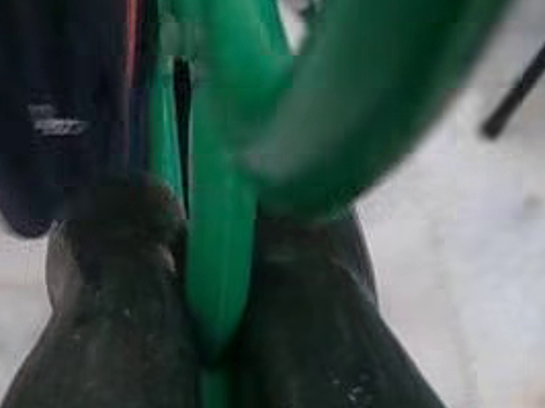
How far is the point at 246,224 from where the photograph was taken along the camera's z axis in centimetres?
7.0

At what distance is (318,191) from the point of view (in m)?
0.078

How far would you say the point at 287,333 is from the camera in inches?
2.64

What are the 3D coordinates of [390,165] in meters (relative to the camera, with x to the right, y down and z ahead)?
(0.011, -0.004, 0.081)

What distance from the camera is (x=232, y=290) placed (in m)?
0.071

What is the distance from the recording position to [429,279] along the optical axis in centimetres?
92.8

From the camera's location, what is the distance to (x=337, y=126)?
0.245ft

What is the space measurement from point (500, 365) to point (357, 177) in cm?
85.9

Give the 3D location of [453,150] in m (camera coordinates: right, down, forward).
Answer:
(0.208, -0.062, 1.011)

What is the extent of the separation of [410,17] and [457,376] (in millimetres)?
849

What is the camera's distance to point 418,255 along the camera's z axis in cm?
94.1

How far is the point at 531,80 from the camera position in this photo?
0.981 meters

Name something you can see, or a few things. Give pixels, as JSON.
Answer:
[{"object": "green hanger", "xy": [220, 136]}]
